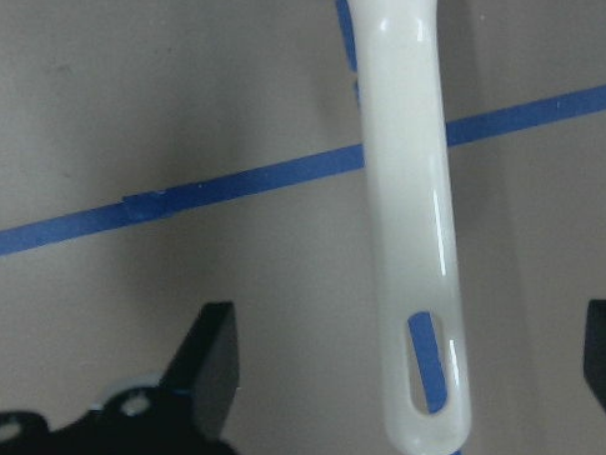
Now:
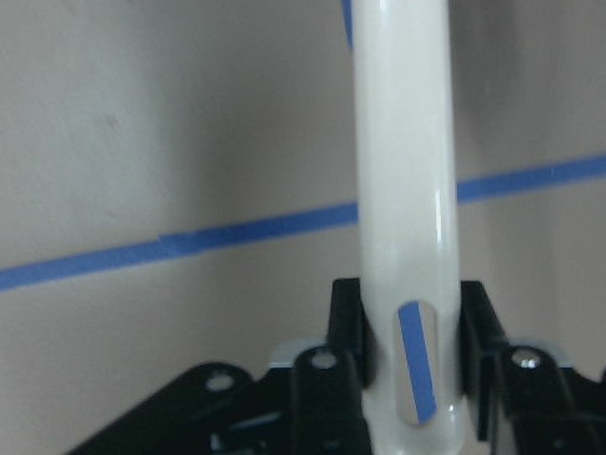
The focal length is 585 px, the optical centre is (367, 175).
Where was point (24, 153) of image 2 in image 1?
out of view
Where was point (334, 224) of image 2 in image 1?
[321, 174]
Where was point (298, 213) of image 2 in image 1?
[278, 163]
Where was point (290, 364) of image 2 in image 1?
on the gripper
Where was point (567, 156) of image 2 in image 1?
[574, 85]
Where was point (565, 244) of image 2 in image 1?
[576, 185]
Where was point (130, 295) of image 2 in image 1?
[94, 268]
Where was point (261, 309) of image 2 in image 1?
[243, 276]
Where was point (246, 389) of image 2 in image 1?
on the gripper
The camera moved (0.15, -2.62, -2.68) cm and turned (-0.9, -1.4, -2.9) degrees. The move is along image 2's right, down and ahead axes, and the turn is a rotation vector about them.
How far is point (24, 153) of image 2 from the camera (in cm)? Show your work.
In image 1: out of view, so can't triangulate
Depth by eye ≈ 24.5 cm
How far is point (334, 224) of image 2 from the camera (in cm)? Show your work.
In image 1: (321, 174)
Lens distortion: small
Corrected for the turn = (321, 174) rotated by (0.9, 1.4, 2.9) degrees = (336, 163)
Disparity in y = 163 - 224 = -61 px
Pixels from centre = 163 - 175 = -12 px
Depth = (focal length × move down - pixels from centre × move ahead) / disparity = (585 × (-2.62) - (-12) × (-2.68)) / (-61) = (-1532.7 - 32.16) / (-61) = -1564.86 / (-61) = 25.7 cm
